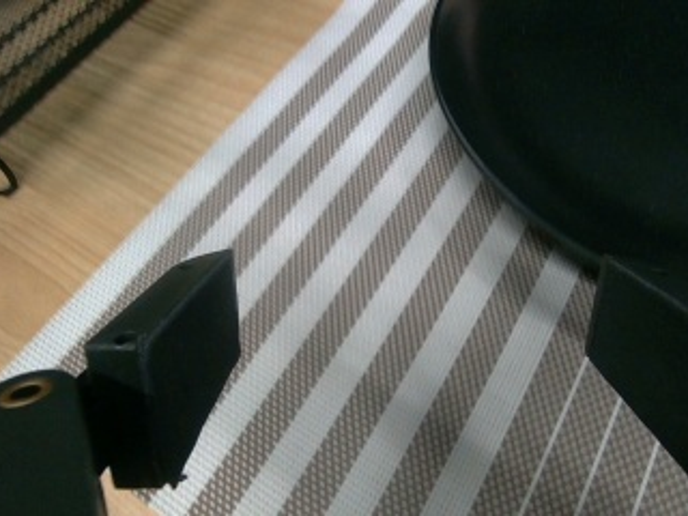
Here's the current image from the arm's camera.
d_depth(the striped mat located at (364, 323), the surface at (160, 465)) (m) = 0.087
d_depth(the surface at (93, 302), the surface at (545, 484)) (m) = 0.044
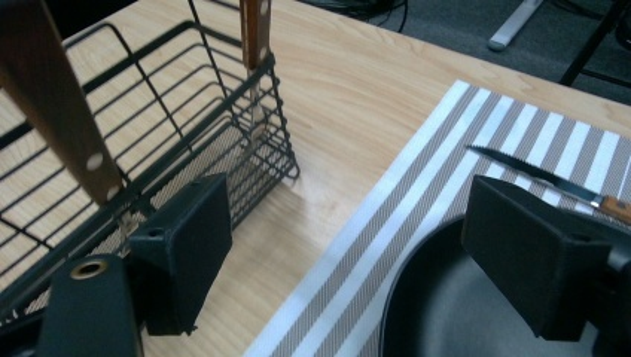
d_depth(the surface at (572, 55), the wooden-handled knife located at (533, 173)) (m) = 0.998
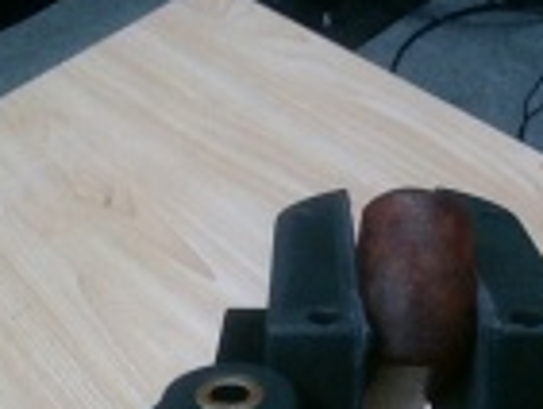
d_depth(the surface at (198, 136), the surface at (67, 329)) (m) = 0.097
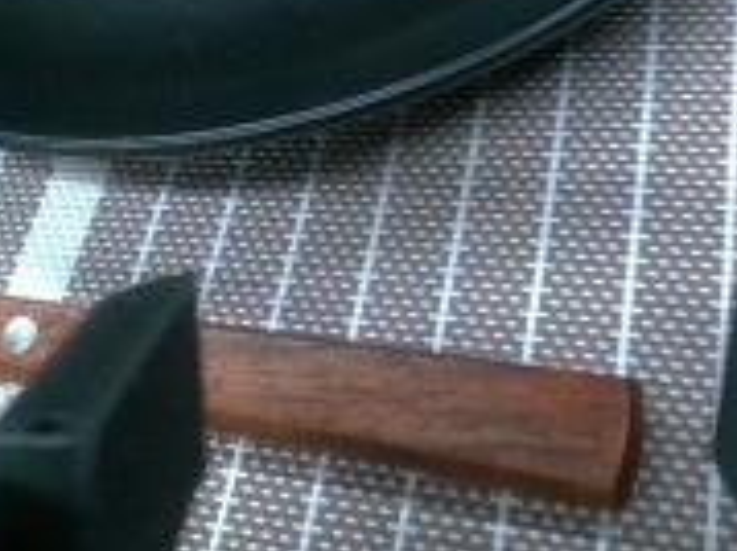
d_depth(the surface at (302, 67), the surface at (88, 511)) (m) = 0.065
